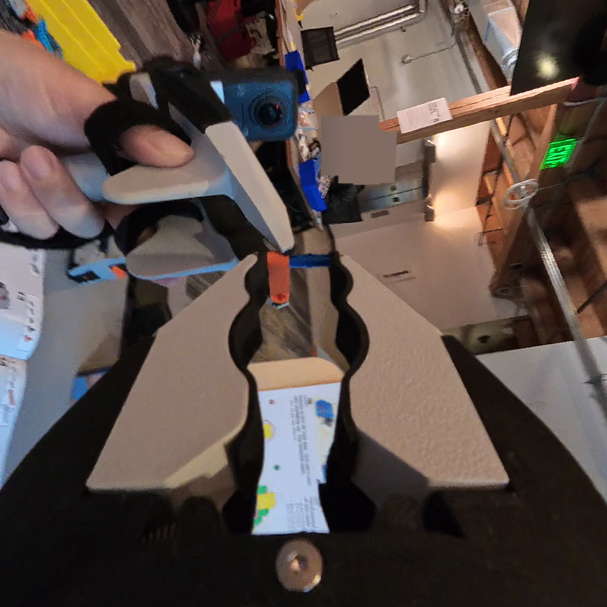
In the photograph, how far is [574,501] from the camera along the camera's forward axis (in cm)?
6.2

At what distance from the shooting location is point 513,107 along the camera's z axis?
10.938 feet

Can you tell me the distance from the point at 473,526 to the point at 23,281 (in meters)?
0.555

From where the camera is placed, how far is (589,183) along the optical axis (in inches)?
163.57

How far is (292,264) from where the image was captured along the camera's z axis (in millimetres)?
145

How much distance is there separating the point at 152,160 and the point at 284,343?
382.6 centimetres

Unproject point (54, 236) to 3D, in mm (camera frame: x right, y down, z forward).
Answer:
(-125, -35, 198)

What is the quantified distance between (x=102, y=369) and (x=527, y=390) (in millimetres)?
4681

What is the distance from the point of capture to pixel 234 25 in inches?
134.18

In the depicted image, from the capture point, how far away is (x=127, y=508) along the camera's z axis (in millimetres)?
62

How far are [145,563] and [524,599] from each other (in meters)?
0.047

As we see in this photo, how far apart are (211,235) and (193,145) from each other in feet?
0.138

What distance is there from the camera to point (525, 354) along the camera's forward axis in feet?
14.450

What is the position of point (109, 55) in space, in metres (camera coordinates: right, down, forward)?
(-0.305, -0.391, 0.605)

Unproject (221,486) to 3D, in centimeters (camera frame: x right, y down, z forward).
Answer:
(-1.5, 3.2, 7.1)

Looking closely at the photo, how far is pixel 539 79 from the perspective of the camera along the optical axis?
3089 millimetres

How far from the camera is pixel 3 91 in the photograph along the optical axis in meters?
0.166
